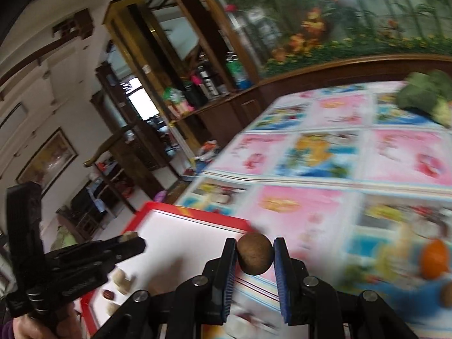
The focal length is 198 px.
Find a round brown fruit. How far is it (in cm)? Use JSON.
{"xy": [255, 253], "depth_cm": 10.9}
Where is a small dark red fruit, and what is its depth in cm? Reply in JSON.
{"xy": [109, 295], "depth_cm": 22.2}
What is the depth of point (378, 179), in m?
0.20
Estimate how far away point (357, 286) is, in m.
0.13
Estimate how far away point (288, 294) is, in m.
0.07
